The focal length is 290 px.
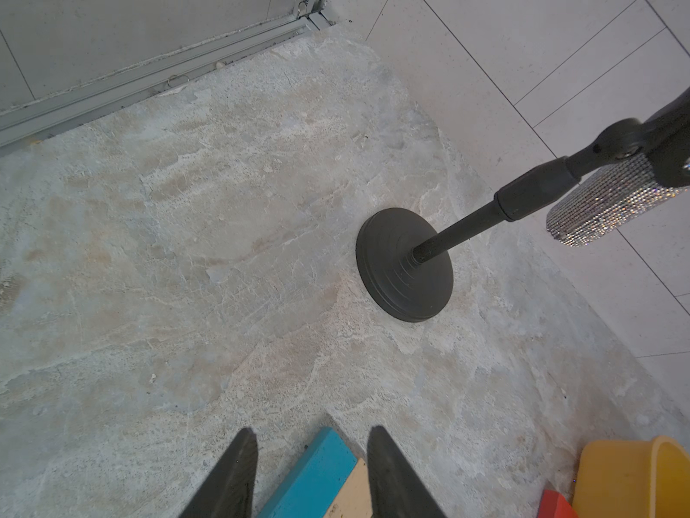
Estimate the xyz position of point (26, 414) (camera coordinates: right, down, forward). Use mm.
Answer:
(-169, 77, 132)

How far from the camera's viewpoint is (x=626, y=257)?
0.425 meters

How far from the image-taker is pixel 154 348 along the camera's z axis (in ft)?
0.562

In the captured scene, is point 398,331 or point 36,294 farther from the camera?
point 398,331

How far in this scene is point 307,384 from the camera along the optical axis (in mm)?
213

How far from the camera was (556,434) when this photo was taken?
1.078 feet

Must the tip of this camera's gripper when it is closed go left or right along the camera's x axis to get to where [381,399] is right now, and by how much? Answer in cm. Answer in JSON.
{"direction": "right", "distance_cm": 3.9}

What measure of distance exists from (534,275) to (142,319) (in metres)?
0.452

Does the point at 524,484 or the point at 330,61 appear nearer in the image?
the point at 524,484

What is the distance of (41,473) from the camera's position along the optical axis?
128 mm

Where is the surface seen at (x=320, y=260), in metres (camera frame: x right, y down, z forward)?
(-0.023, 0.003, 0.256)

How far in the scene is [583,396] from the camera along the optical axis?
1.233 ft

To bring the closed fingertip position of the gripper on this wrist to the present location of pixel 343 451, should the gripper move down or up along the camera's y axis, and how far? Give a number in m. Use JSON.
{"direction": "down", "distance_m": 0.071}

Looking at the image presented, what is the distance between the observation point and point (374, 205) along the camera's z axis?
1.029 ft

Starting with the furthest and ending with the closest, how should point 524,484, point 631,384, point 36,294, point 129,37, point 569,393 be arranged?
1. point 631,384
2. point 569,393
3. point 524,484
4. point 129,37
5. point 36,294

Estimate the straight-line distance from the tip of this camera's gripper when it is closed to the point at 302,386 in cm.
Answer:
12.5

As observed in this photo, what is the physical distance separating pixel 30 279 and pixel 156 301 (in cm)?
6.8

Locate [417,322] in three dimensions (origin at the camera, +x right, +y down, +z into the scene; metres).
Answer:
(0.068, 0.059, 0.287)

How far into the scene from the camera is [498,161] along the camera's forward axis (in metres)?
0.436

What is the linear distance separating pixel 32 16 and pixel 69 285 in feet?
0.628

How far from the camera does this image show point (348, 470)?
0.195 m

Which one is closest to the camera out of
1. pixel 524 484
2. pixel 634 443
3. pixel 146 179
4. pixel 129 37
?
pixel 146 179

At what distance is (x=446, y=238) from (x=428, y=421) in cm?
14.8

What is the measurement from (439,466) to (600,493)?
173 mm

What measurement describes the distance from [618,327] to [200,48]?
2.167 ft

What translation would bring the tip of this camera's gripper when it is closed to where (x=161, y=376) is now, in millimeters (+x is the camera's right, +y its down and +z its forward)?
(-105, 15, 76)

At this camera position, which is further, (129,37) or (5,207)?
(129,37)
